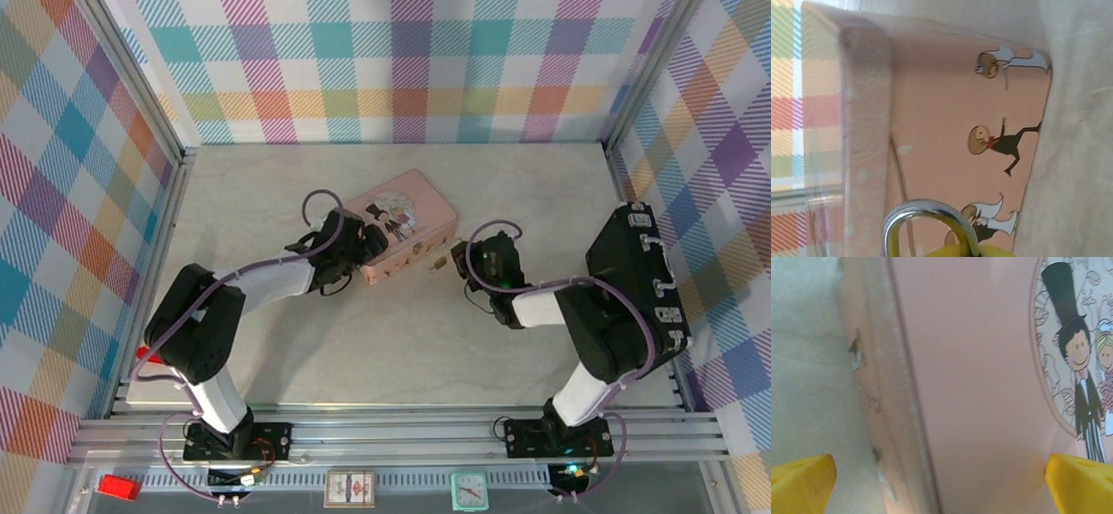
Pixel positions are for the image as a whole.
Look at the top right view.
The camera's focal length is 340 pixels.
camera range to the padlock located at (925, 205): 8cm
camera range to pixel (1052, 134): 15cm
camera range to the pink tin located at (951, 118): 13cm
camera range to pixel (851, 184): 12cm
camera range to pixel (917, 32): 14cm
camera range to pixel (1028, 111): 15cm
